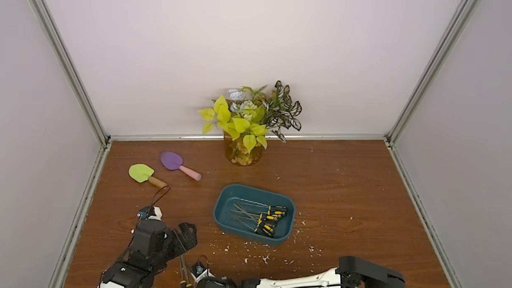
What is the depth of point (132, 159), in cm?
118.6
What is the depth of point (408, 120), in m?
1.164
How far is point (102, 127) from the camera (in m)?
1.238
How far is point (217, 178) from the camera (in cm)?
111.7
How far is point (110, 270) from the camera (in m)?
0.621
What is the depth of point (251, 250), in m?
0.934
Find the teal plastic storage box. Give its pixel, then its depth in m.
(254, 214), 0.995 m
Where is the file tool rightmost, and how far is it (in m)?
(270, 207), 1.009 m
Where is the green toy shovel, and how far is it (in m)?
(142, 174), 1.126 m
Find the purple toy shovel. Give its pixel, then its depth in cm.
(174, 162), 116.8 cm
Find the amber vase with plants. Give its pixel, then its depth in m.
(248, 115), 1.038 m
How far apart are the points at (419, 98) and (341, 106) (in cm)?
25.9
